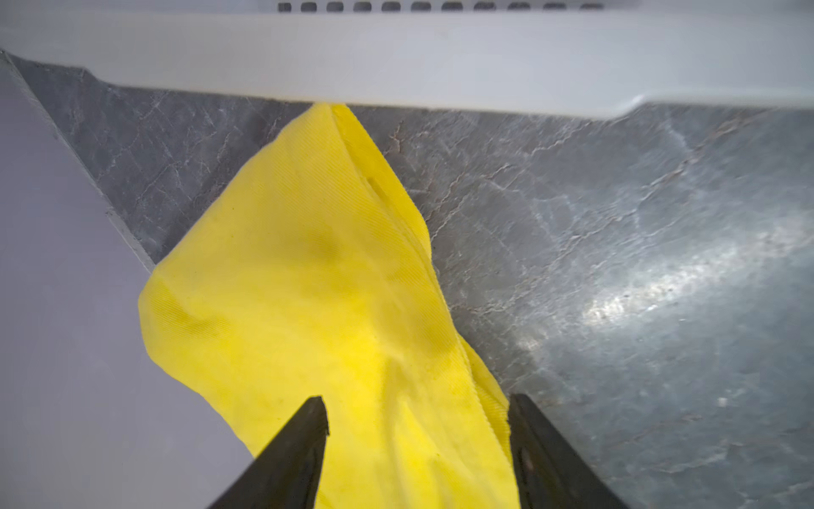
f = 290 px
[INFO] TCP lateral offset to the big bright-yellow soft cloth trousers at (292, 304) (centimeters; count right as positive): -6.8
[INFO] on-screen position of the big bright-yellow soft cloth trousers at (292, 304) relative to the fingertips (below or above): above
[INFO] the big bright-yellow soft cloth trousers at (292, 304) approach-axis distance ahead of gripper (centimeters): 7.4
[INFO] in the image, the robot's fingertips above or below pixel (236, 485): above
